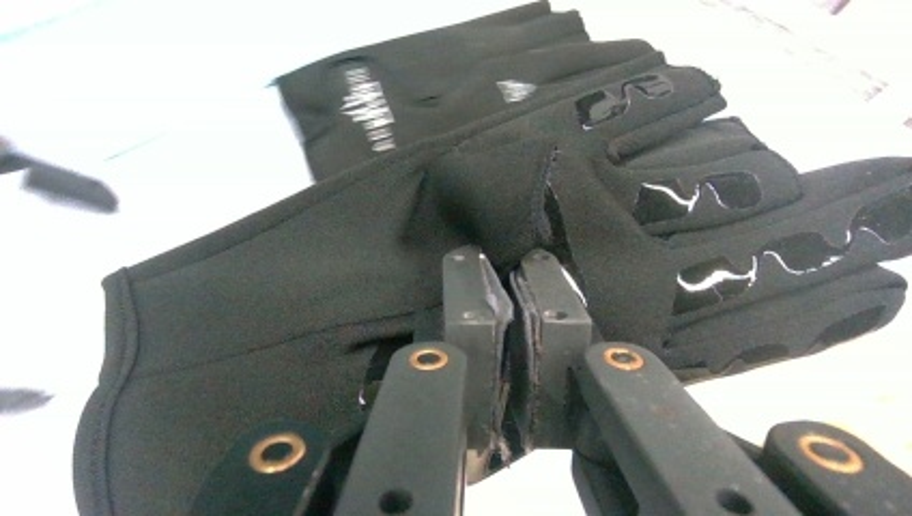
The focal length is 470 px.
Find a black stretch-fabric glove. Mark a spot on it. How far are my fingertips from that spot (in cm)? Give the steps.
Where the fingertips would meet: pixel (492, 284), depth ≈ 11.2 cm
Black stretch-fabric glove: pixel (396, 91), depth ≈ 25.4 cm
Ahead = object depth - fingertip depth = 25.4 - 11.2 = 14.2 cm
Right of the fingertips ≈ -4.1 cm
Down from the fingertips ≈ -9.7 cm
Distance = √(ahead² + right² + down²) = √(14.2² + (-4.1)² + (-9.7)²) = 17.7 cm
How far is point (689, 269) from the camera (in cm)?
12.7
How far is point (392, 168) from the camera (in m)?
0.155
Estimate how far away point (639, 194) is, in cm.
14.1
